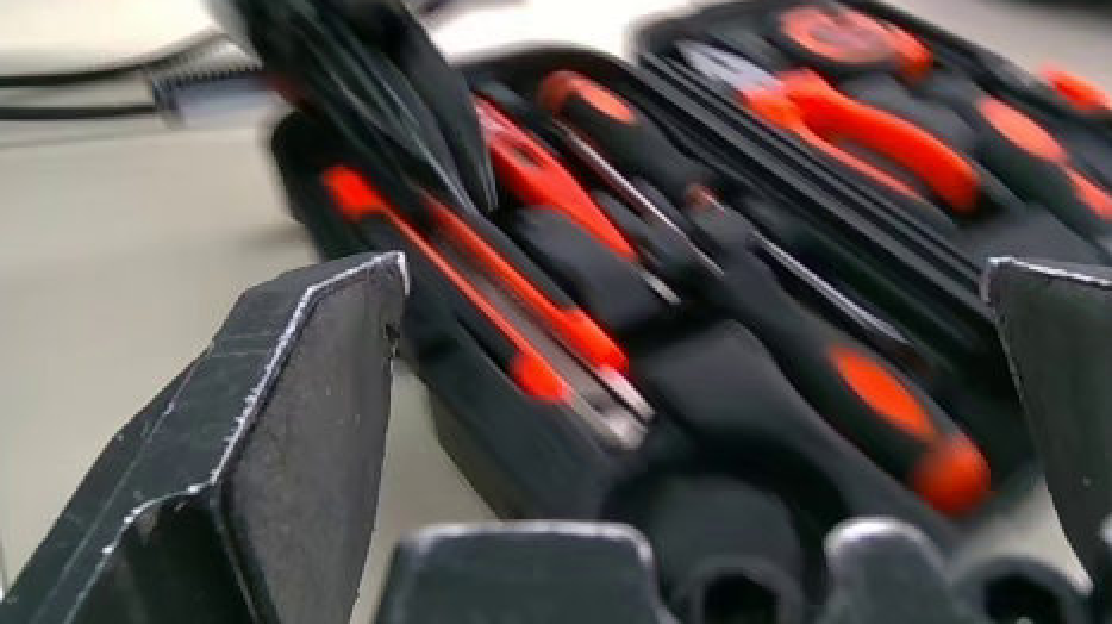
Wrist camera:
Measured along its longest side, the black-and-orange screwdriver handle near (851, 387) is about 8.9 cm.
